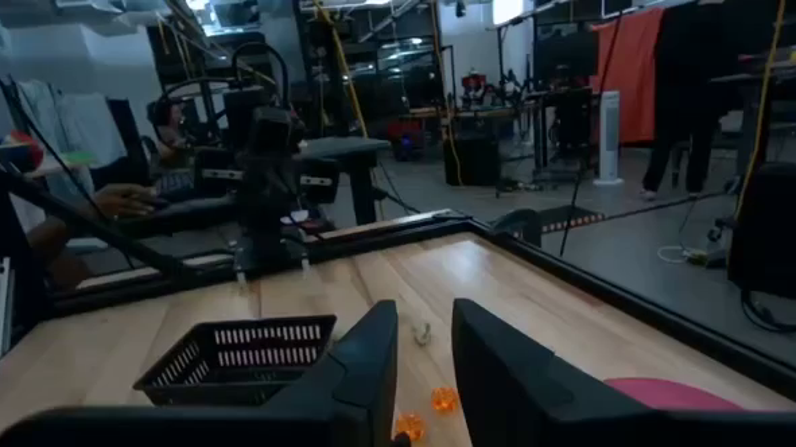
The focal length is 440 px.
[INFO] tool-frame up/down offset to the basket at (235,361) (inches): down by 8.6
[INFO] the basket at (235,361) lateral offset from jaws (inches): left by 6.5
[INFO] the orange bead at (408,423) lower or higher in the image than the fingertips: lower
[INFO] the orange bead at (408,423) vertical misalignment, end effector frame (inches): down by 7.8
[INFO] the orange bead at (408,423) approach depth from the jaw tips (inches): 7.1
